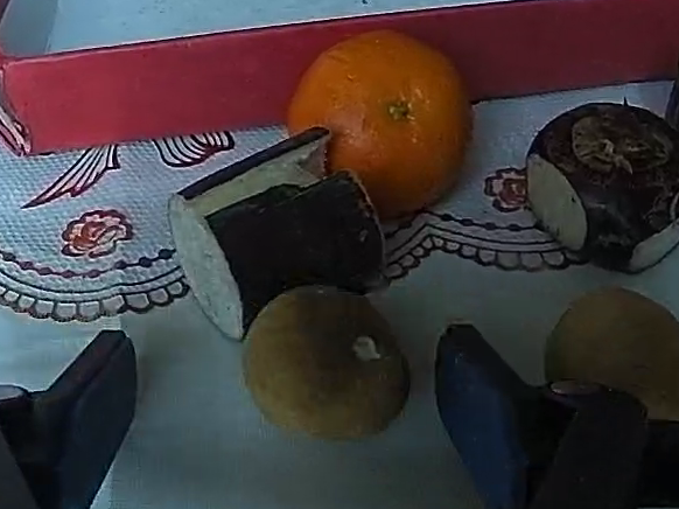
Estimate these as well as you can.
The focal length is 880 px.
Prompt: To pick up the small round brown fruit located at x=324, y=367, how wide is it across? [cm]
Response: 2.8 centimetres.

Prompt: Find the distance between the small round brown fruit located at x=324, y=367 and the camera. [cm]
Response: 14.2 centimetres.

